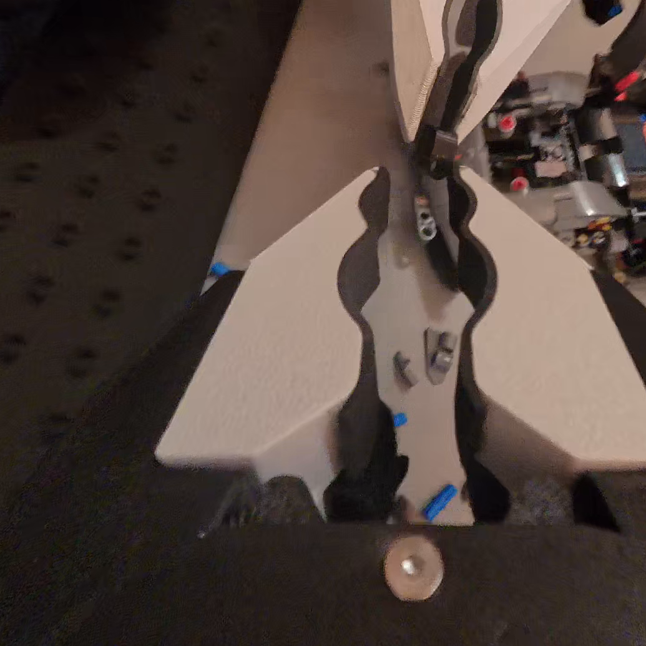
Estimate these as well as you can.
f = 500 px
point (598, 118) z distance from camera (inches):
8.0
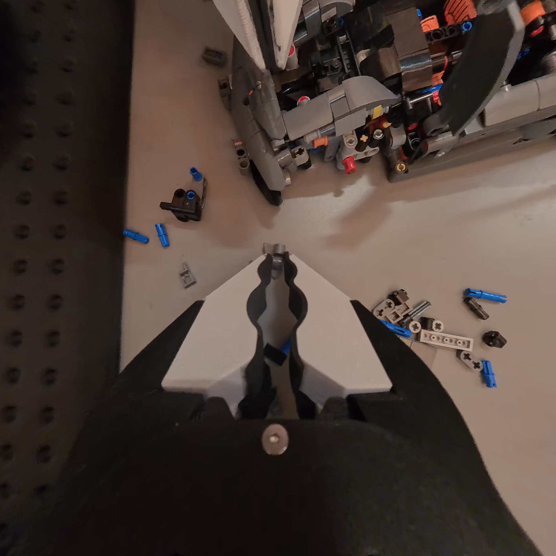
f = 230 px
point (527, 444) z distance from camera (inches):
5.7
